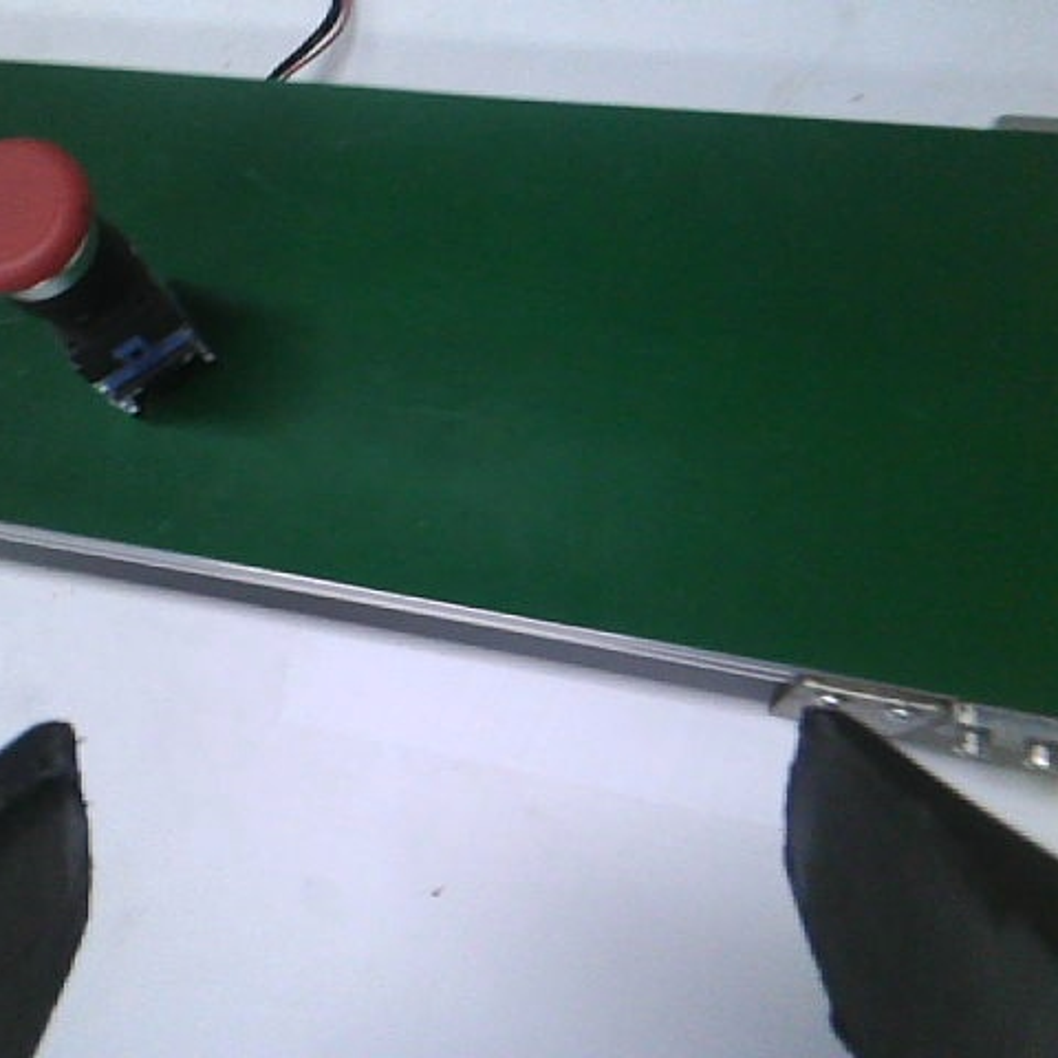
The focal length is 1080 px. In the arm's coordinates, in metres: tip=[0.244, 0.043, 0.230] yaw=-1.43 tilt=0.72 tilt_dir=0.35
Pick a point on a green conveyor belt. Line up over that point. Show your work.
Green conveyor belt: at (757, 386)
Going straight down, the gripper lands at: (588, 855)
Error right in the image ≈ 0.053 m
Error up in the image ≈ 0.110 m
Image right, in the arm's axes = (cos(yaw), sin(yaw)) = (cos(-1.43), sin(-1.43)) = (0.140, -0.990)
Image up, in the arm's axes = (-sin(yaw), cos(yaw)) = (0.990, 0.140)
Move = error right × image right + error up × image up = 0.053 × (0.140, -0.990) + 0.110 × (0.990, 0.140) = (0.116, -0.037) m
Goal = tip + move = (0.244, 0.043) + (0.116, -0.037) = (0.360, 0.006) m
Distance to move = √(0.116² + (-0.037)²) = 0.122 m
Lined up already (within 0.02 m)? 0.122 ≥ 0.02, so no
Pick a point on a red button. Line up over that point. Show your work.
Red button: at (12, 208)
Going straight down, the gripper lands at: (588, 855)
Error right in the image ≈ -0.104 m
Error up in the image ≈ 0.129 m
Image right, in the arm's axes = (cos(yaw), sin(yaw)) = (cos(-1.43), sin(-1.43)) = (0.140, -0.990)
Image up, in the arm's axes = (-sin(yaw), cos(yaw)) = (0.990, 0.140)
Move = error right × image right + error up × image up = -0.104 × (0.140, -0.990) + 0.129 × (0.990, 0.140) = (0.113, 0.121) m
Goal = tip + move = (0.244, 0.043) + (0.113, 0.121) = (0.357, 0.164) m
Distance to move = √(0.113² + 0.121²) = 0.166 m
Lined up already (within 0.02 m)? 0.166 ≥ 0.02, so no
